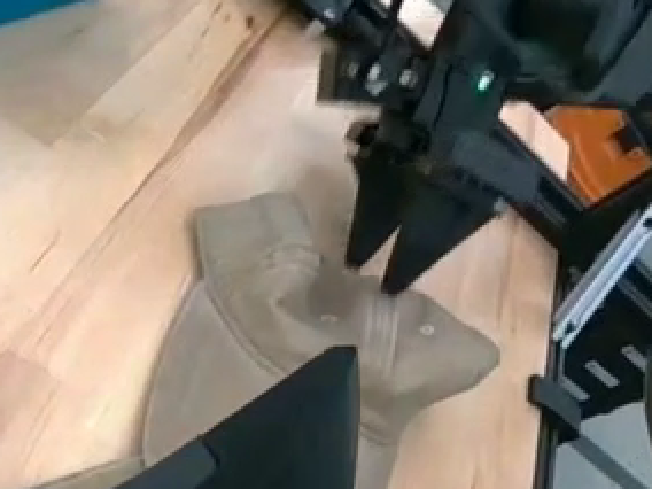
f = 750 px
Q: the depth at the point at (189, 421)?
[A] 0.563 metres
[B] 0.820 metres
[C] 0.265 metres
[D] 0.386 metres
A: [D]
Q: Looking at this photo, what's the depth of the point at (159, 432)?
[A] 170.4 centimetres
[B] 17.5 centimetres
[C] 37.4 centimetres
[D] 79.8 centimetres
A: [C]
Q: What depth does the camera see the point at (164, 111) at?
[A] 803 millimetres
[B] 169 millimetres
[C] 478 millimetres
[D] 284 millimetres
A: [C]
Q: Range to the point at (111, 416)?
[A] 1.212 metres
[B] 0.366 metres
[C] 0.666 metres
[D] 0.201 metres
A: [B]
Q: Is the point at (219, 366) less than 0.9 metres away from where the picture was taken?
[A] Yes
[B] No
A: [A]
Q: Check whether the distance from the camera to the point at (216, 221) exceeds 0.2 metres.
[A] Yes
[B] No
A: [A]
